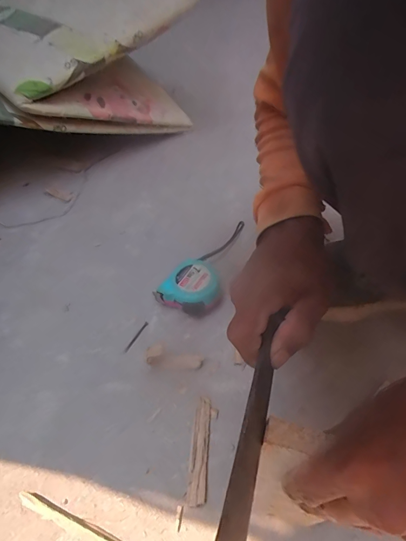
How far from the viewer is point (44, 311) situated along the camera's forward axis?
0.517 meters

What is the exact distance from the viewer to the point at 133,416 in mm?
411

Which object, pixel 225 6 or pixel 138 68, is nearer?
pixel 138 68

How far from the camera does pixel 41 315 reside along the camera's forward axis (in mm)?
515

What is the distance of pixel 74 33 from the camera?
66.5 cm

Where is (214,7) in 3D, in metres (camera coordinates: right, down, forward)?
(0.045, -1.011, 1.318)

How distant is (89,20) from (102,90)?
170 millimetres

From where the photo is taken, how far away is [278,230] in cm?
29.3

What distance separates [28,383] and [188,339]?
0.699 feet

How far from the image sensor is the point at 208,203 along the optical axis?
0.646 metres

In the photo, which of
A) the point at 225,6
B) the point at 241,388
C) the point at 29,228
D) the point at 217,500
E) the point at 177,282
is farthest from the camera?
the point at 225,6

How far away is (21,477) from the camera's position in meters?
0.380

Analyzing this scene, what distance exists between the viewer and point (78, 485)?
372 millimetres

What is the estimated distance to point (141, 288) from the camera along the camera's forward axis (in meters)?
0.533

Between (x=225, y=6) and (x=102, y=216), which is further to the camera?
(x=225, y=6)

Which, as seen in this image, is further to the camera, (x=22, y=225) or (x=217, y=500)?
(x=22, y=225)

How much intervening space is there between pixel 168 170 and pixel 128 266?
0.851 feet

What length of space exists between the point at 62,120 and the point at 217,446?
613 mm

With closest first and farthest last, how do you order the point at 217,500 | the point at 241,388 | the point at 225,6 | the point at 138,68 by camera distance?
1. the point at 217,500
2. the point at 241,388
3. the point at 138,68
4. the point at 225,6

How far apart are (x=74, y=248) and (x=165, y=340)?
249mm

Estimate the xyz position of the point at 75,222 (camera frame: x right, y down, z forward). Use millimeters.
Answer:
(-238, -90, 639)

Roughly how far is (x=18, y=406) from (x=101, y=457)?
13.0 cm

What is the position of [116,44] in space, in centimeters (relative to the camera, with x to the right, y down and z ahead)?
(-16.1, -42.1, 63.9)
